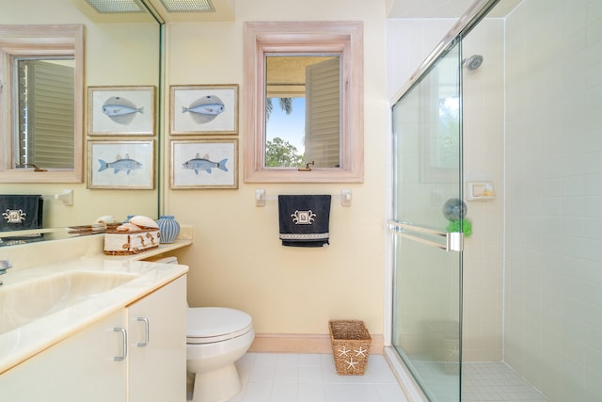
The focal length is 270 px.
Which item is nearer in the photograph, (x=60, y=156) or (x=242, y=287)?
(x=60, y=156)

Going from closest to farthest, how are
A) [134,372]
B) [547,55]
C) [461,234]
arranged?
1. [134,372]
2. [461,234]
3. [547,55]

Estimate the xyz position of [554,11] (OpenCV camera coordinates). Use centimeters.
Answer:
(136, -102, 146)

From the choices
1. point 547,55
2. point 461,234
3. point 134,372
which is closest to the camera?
point 134,372

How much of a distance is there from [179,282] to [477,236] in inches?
69.2

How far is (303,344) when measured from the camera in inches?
69.7

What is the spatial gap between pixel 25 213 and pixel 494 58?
2573mm

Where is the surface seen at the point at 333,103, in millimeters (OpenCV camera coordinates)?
(231, -695, 1923)

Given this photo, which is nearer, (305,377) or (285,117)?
(305,377)

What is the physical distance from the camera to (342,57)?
191 cm

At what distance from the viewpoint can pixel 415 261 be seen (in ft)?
4.88

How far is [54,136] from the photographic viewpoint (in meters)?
1.08

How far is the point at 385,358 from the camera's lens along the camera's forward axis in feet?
5.63

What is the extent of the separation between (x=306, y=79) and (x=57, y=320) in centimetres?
184

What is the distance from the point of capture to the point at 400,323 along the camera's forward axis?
5.51 ft

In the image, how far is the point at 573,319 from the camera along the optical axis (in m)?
1.31

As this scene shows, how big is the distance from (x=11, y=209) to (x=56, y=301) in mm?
358

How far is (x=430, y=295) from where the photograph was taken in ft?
4.33

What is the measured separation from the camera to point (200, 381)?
1.32 metres

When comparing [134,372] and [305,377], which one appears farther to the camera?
[305,377]

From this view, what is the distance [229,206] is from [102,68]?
0.97m

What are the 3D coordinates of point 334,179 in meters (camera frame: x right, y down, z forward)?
(0.22, -0.14, 1.78)

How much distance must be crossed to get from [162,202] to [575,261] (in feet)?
7.65
